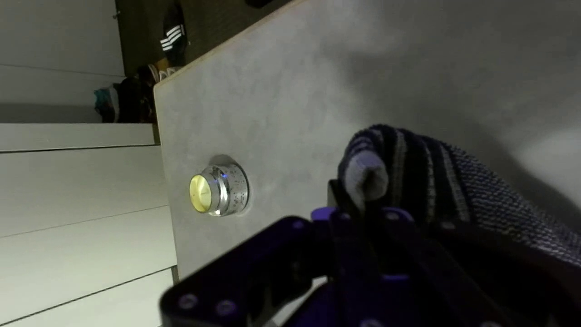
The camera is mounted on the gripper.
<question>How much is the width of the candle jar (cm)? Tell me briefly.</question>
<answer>Maybe 8.7 cm.</answer>
